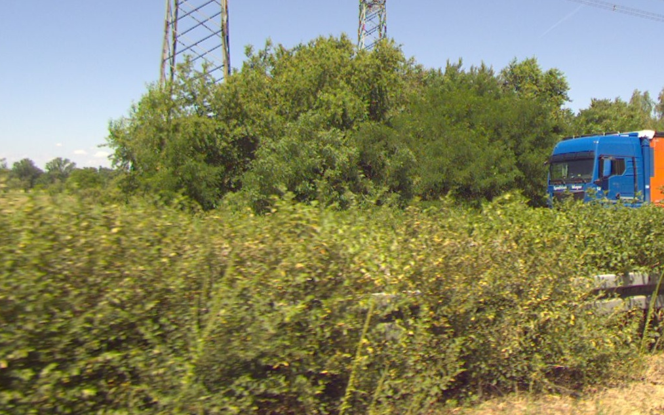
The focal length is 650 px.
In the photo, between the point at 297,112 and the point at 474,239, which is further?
the point at 297,112

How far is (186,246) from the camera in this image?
11.9 feet

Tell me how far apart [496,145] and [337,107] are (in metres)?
8.57

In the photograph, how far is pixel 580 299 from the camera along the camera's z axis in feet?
14.7

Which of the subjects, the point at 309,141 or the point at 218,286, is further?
the point at 309,141

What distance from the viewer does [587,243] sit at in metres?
5.21

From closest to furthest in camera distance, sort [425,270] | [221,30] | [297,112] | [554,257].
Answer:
[425,270]
[554,257]
[297,112]
[221,30]

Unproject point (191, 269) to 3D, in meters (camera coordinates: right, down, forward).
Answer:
(-0.72, 0.30, 3.45)

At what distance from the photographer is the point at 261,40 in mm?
44197

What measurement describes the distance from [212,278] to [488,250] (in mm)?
2018

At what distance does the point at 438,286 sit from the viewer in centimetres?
419

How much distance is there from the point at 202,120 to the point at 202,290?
86.6 feet

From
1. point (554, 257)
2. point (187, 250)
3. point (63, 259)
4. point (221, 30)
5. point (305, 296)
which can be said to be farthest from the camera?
point (221, 30)

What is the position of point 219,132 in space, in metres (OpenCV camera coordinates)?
(-5.00, -3.30, 29.75)

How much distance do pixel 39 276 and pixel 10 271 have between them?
128 millimetres

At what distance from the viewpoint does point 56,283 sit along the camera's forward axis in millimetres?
3281

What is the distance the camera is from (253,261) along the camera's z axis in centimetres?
412

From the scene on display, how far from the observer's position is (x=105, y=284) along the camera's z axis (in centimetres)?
328

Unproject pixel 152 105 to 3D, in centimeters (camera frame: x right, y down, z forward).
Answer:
(-768, -423, 2867)

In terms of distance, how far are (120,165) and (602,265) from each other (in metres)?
28.8

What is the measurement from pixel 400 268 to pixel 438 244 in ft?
0.91

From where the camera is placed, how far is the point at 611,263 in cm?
497

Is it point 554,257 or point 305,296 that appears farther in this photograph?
point 554,257
